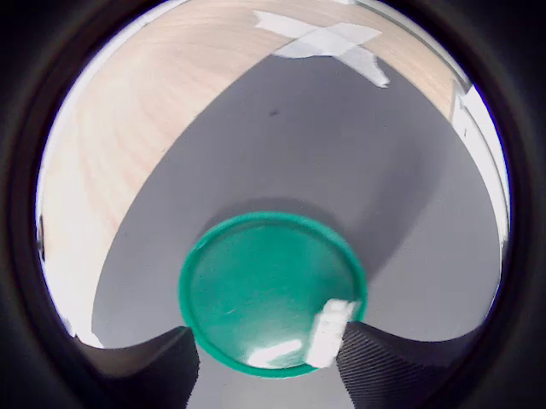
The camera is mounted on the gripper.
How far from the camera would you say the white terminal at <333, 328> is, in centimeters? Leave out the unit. 9.4
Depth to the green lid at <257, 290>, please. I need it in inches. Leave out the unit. 4.0
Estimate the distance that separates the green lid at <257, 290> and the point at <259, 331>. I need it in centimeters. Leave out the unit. 2.1
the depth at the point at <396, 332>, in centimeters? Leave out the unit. 9.5
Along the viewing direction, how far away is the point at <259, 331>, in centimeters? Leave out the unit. 10.0
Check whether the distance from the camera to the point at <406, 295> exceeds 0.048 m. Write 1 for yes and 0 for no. 1
